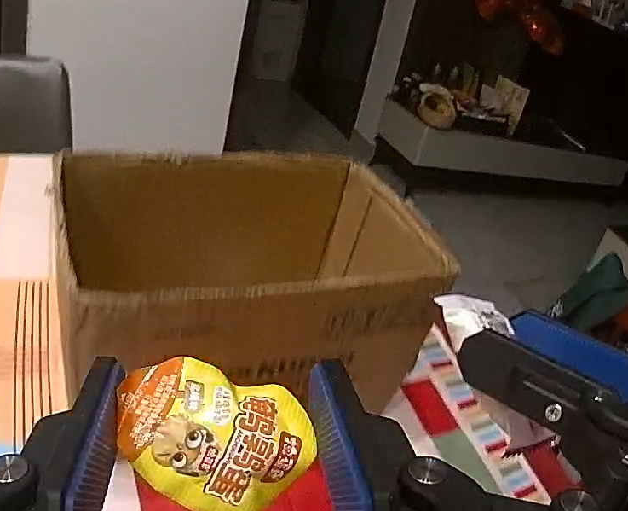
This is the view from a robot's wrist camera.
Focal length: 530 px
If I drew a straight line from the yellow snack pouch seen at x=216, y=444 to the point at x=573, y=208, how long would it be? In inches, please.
139.0in
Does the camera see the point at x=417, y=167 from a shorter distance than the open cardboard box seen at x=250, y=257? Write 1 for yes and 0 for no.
0
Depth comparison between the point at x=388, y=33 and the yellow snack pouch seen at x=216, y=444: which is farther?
the point at x=388, y=33
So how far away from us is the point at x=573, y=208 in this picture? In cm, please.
314.9cm
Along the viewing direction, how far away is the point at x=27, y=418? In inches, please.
12.3in
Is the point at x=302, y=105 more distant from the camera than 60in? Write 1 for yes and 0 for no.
1
